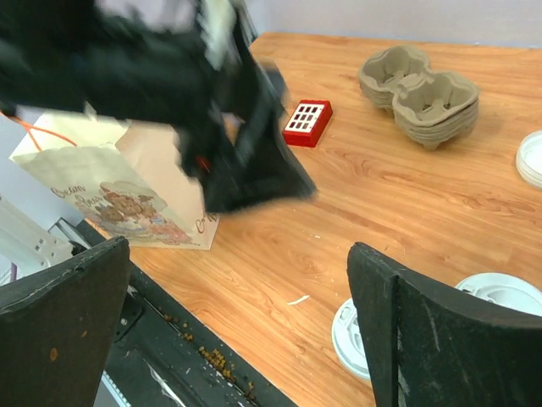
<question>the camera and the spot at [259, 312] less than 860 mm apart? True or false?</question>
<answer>true</answer>
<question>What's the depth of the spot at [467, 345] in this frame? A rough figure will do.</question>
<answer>66 mm</answer>
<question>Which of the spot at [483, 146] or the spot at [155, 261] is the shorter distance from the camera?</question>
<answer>the spot at [483, 146]</answer>
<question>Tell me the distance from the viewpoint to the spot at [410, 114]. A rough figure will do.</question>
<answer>555 mm</answer>
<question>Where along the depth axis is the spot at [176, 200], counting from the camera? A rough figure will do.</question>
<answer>554 mm</answer>
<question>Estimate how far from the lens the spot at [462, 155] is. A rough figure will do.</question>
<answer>577 mm</answer>
